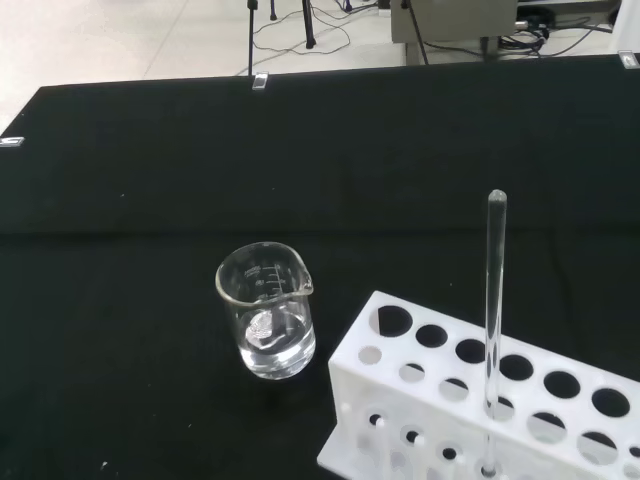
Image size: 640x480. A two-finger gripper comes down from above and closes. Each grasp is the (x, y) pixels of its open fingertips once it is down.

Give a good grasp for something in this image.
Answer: [[211, 312], [322, 283]]

